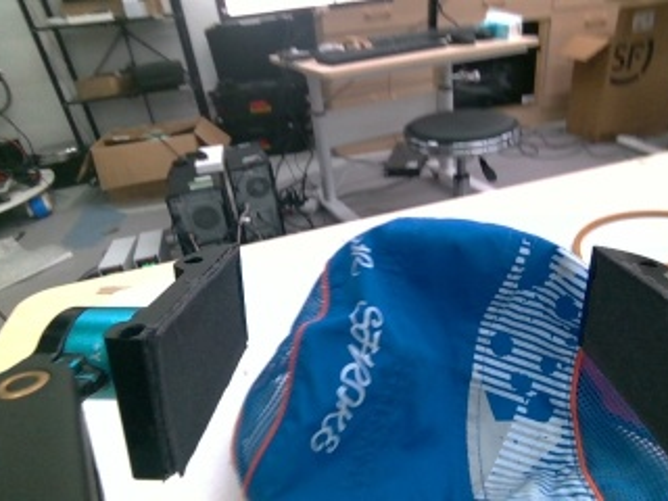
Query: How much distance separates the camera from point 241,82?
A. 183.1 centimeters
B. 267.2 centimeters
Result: B
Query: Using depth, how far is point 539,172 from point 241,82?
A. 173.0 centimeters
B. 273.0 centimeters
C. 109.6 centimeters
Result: A
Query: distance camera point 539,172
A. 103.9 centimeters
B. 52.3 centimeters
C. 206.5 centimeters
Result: C
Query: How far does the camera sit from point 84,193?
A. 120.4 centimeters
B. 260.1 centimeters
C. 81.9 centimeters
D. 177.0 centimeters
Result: B
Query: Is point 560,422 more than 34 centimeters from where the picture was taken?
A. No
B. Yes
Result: A
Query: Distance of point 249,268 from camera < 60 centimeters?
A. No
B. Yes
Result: B
